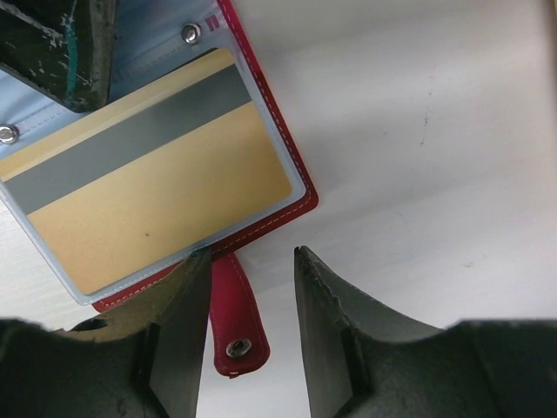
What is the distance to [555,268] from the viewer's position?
196mm

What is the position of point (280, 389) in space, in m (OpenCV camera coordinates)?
(0.001, 0.091, 0.190)

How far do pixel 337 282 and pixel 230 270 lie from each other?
0.06 m

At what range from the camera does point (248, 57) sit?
13.2 cm

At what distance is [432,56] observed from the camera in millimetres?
146

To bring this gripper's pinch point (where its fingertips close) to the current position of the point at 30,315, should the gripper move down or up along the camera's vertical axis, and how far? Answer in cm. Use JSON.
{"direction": "down", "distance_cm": 2.7}

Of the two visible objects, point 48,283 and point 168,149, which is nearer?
point 168,149

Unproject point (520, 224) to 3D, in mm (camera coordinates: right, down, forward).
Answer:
(113, 7, 182)

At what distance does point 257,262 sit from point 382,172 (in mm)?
65

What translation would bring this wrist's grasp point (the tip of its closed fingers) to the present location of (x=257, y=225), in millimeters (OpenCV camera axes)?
(2, -11, 0)

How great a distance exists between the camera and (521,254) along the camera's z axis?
189 mm

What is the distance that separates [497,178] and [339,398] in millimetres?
141

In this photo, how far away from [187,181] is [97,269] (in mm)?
46

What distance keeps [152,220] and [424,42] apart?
11.9cm

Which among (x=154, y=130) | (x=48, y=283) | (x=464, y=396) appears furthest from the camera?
(x=48, y=283)

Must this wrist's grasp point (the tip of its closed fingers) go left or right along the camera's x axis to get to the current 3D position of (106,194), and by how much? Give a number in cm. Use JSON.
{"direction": "left", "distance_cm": 4.7}

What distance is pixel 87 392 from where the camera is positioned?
4.6 centimetres

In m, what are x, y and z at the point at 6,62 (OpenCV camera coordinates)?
(-0.072, -0.039, 0.094)

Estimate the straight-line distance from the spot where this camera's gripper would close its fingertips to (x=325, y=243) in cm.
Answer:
3.5

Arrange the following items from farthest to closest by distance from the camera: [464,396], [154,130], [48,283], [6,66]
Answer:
[48,283], [154,130], [6,66], [464,396]

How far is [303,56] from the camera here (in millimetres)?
136

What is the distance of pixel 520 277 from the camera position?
194mm

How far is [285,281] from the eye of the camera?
16.8 centimetres

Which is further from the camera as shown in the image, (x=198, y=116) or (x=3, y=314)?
(x=3, y=314)

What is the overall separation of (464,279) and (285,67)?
0.13m

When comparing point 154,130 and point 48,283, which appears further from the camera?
point 48,283

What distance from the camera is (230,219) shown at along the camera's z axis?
0.13m
